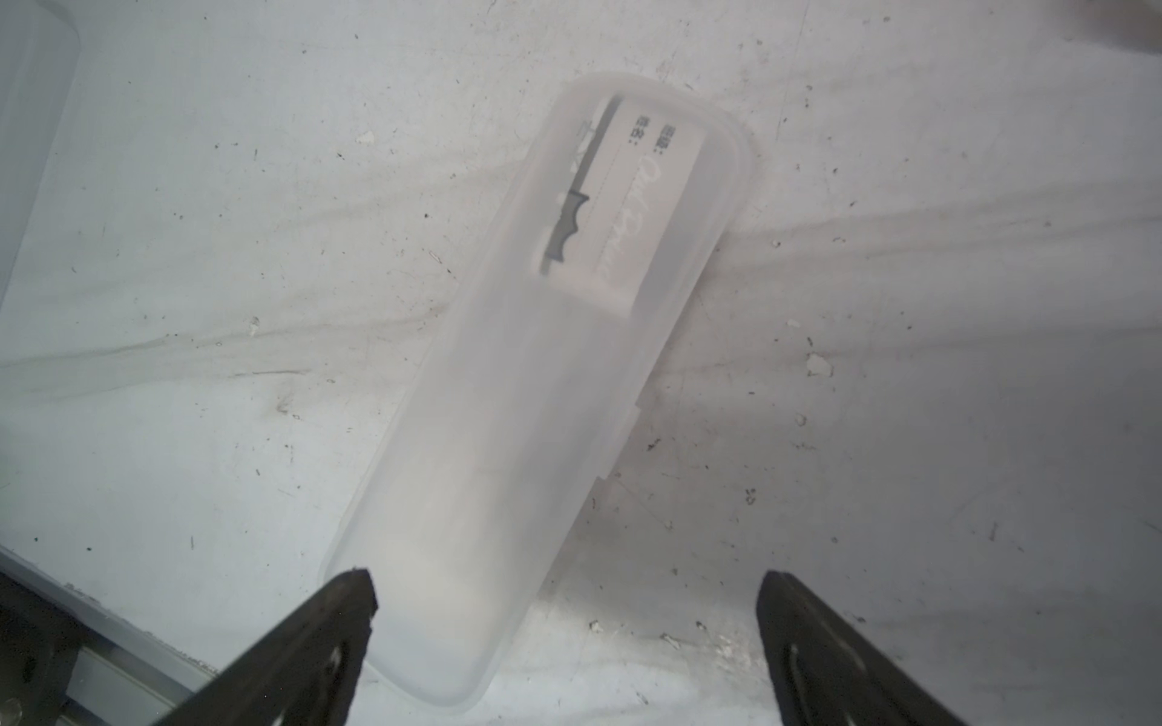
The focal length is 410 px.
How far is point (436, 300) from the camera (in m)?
0.167
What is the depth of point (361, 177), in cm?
18.0
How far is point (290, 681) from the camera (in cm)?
7.0
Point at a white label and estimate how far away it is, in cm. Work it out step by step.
Location: (651, 144)
Endpoints: (583, 296), (665, 113)
Size in pixels = sqrt((665 - 583)^2 + (296 - 113)^2) = 201 px
Physical size: about 7.3 cm
Depth = focal length * physical size / size in pixels = 410 * 7.3 / 201 = 14.9 cm
